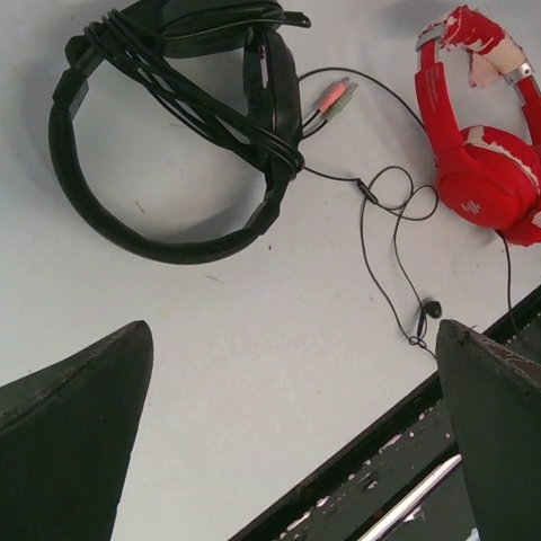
If the black headphones at pixel x=178, y=28 is struck on the side facing away from the red headphones at pixel x=510, y=186, which way does it get knocked from the camera's view, right or left? Return JSON.
=> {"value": "right"}
Consider two statements: the red headphones at pixel x=510, y=186 is to the right of the black headphones at pixel x=178, y=28, and the red headphones at pixel x=510, y=186 is to the left of the black headphones at pixel x=178, y=28. Which statement fails, the second claim or the first claim? Return JSON.
=> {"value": "the second claim"}
